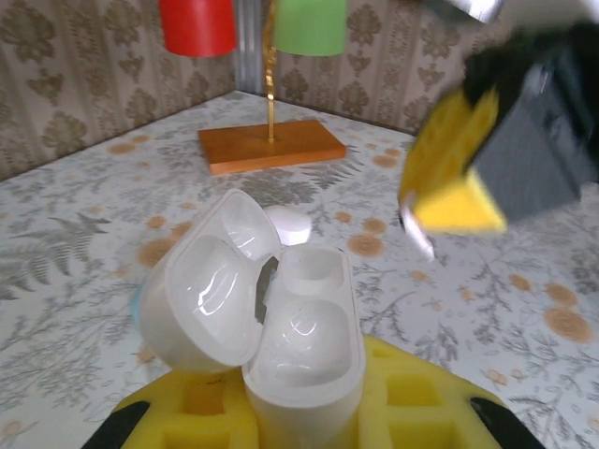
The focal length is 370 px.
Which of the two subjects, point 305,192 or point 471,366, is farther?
point 305,192

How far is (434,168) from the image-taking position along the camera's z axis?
6.96 inches

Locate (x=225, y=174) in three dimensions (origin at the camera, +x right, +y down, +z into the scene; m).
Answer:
(-0.110, -0.072, 0.517)

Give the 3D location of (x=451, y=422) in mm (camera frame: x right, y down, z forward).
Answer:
(23, 31, 56)

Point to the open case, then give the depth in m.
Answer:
[304,341], 0.066 m

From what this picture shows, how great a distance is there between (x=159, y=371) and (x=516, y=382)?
0.278m

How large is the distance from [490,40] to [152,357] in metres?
0.658

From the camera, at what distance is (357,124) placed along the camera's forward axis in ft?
2.280

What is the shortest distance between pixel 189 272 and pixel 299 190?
1.434 ft

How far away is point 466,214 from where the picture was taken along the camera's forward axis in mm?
163

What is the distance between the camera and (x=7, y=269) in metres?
0.347

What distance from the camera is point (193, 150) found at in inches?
22.47

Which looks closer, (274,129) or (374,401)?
(374,401)

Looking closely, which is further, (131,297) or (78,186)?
(78,186)

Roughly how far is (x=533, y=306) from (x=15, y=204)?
1.913 feet

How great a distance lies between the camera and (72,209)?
1.411ft

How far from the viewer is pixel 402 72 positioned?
679 millimetres

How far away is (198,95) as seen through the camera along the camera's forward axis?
2.458 feet
